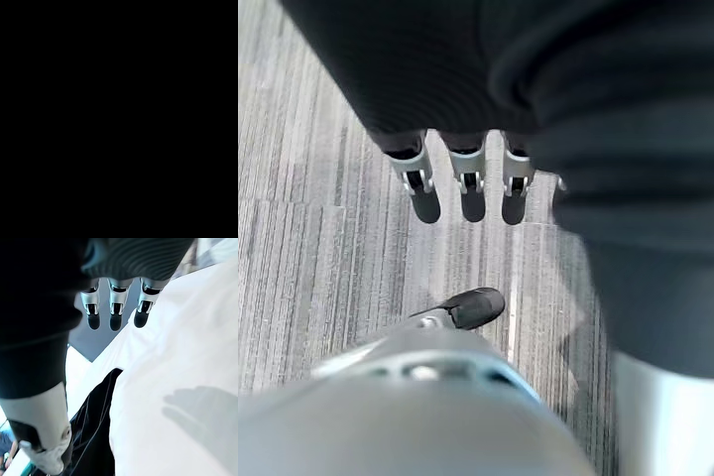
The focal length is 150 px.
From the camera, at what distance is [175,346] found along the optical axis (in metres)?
0.233

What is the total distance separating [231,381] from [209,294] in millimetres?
164

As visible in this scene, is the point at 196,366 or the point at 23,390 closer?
the point at 23,390

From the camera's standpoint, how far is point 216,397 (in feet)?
0.472

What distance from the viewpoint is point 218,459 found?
0.369ft

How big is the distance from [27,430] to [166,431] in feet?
0.442

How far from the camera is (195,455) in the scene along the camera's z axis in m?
0.125

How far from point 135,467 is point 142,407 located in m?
0.069

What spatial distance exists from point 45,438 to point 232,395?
5.83 inches

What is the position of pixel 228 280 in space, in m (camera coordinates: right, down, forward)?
(0.159, -0.112, 0.236)

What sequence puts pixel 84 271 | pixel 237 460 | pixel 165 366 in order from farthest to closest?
pixel 165 366
pixel 237 460
pixel 84 271

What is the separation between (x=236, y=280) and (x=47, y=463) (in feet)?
0.987

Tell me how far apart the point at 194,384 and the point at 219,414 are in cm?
4.0

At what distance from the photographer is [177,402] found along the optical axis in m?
0.169

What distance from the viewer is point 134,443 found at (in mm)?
174

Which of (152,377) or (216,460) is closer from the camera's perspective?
(216,460)

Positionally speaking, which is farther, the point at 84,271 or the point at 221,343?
the point at 221,343

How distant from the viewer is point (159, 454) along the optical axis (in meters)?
0.145

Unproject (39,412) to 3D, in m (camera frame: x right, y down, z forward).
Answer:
(-0.036, 0.025, 0.064)

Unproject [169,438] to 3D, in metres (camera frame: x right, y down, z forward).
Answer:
(0.049, 0.080, 0.148)

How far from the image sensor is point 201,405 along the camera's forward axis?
5.83 inches

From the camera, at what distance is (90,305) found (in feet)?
0.491

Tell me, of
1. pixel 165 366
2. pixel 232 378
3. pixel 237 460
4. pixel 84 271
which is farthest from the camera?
pixel 165 366
